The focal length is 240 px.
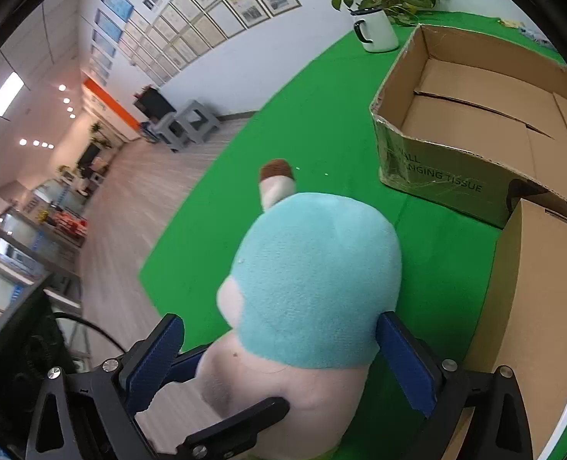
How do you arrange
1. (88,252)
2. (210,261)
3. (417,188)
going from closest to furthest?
1. (417,188)
2. (210,261)
3. (88,252)

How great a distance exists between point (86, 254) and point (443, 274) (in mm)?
5687

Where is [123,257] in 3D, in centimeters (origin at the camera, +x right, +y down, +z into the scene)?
(-198.5, 31.3, 244.3)

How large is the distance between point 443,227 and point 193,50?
268.3cm

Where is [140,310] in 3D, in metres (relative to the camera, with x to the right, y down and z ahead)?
(-1.288, 0.712, 1.758)

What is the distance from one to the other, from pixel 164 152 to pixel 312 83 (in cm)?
389.7

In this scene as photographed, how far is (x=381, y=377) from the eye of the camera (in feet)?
0.546

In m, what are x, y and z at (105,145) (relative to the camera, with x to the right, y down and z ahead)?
(-5.430, -2.740, 5.422)

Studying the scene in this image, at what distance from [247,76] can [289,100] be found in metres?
1.777

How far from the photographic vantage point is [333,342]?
0.327ft

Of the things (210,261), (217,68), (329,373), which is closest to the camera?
(329,373)

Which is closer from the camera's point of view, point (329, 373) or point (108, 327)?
point (329, 373)

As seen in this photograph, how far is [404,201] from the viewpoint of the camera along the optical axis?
0.248 m

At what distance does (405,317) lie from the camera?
186 mm

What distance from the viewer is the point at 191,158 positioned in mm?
2741

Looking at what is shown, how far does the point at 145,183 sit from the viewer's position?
3.284 metres

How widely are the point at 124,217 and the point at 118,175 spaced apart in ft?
8.374

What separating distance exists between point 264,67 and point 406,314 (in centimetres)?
205.7

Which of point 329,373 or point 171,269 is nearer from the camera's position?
point 329,373

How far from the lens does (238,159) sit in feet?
1.546

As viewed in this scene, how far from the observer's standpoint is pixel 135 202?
3.150 m

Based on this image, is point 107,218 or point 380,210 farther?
point 107,218

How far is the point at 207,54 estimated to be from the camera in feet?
5.765
